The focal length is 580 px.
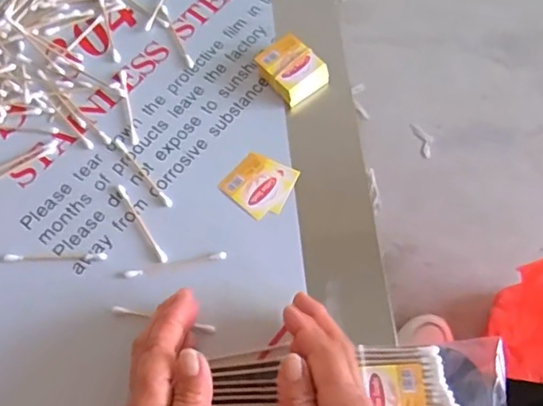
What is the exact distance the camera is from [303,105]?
0.472 metres

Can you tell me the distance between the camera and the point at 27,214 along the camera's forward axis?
0.436 meters

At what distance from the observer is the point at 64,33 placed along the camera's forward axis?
19.93 inches

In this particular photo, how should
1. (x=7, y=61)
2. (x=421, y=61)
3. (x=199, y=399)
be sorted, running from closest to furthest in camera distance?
(x=199, y=399)
(x=7, y=61)
(x=421, y=61)

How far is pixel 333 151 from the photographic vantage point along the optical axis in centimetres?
45.2

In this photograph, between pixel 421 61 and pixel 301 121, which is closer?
pixel 301 121

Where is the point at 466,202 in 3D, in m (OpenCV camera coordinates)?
(0.309, -0.001, 0.917)

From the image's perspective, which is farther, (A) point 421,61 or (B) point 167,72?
(A) point 421,61

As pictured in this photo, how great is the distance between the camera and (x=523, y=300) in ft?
2.202

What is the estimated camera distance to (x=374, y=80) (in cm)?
102.2

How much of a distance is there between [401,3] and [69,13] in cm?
75.2

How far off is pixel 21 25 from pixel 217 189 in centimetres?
23.6

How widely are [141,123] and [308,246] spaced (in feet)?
0.557

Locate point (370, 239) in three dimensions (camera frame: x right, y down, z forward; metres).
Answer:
(0.071, 0.027, 0.418)

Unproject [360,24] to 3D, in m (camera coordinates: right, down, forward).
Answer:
(0.165, -0.330, 1.064)

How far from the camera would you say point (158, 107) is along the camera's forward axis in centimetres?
47.4

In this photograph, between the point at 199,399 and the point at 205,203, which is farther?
the point at 205,203

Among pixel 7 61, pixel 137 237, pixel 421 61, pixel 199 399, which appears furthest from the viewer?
pixel 421 61

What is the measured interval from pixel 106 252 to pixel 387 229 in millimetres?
583

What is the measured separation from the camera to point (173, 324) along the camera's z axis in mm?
348

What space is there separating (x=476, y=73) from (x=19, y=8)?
77.7 cm

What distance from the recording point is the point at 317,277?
16.18 inches

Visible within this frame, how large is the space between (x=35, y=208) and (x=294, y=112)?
0.215 metres
